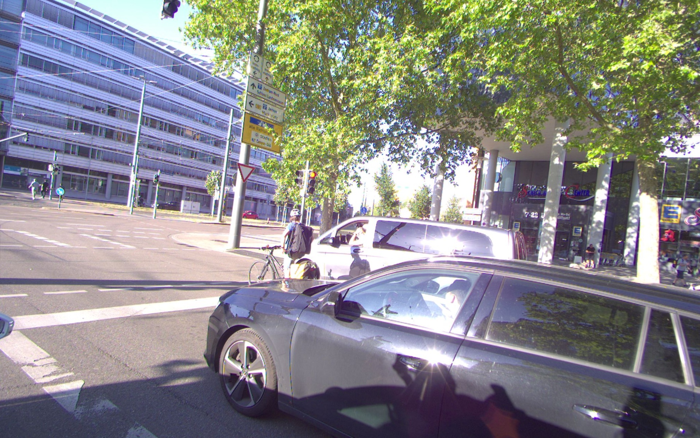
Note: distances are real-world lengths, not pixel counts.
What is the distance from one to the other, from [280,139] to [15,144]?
50.6m

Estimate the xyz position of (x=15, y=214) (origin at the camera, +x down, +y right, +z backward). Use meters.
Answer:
(-0.62, -15.55, -16.62)

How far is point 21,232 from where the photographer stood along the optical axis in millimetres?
11592

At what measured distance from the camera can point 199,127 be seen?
213ft

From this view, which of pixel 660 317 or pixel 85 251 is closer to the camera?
pixel 660 317

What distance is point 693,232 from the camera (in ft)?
99.3

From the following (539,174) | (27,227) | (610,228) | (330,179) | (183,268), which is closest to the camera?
(183,268)

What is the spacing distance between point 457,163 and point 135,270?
19186mm

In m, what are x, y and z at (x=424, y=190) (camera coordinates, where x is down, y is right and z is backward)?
(-4.71, 9.23, -45.81)

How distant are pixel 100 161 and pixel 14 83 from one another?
12.4m

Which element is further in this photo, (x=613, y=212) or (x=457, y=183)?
(x=613, y=212)

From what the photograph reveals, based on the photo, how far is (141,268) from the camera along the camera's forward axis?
8293mm

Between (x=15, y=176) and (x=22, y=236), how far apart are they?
169 ft

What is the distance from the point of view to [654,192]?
1129 centimetres

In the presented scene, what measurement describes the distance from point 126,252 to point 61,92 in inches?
2124

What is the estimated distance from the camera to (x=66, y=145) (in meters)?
50.1

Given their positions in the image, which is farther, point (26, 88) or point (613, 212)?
point (26, 88)

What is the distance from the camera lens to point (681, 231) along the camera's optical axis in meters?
30.8

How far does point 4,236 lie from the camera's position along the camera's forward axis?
34.0 feet

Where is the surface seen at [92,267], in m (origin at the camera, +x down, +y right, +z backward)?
(0.79, -5.50, -7.66)

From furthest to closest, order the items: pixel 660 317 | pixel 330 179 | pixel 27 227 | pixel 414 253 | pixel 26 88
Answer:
pixel 26 88 → pixel 330 179 → pixel 27 227 → pixel 414 253 → pixel 660 317

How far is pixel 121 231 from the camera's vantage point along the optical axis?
52.7 feet

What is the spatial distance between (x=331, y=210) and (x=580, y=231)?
942 inches
